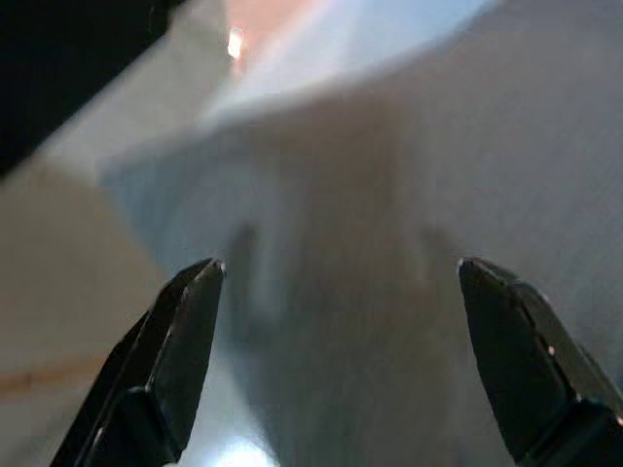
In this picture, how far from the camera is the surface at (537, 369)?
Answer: 7.5 cm
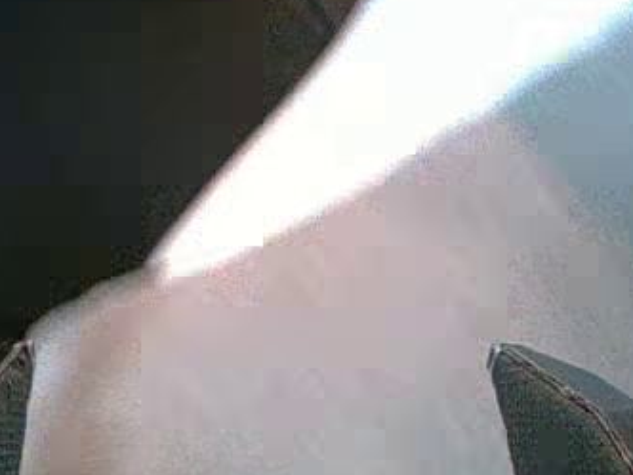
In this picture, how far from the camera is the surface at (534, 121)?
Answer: 28.1 cm
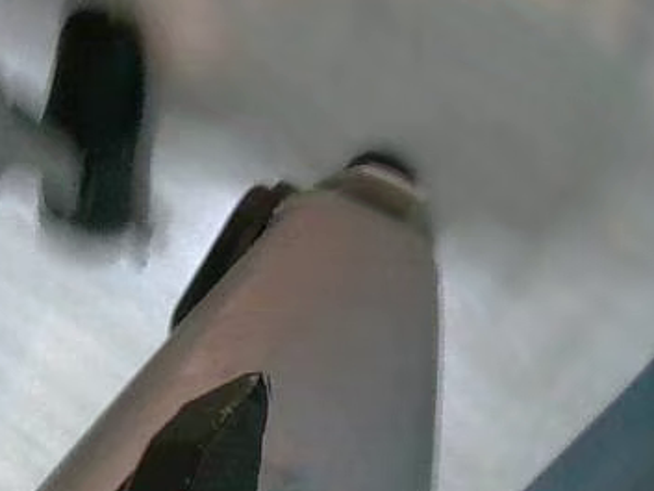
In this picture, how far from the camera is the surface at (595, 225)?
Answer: 57.4 cm
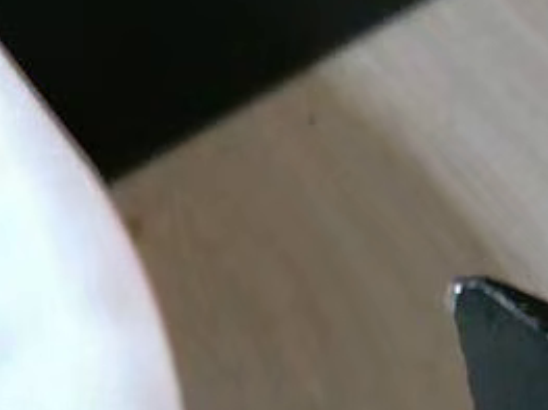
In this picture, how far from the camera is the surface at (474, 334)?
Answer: 10.8 cm
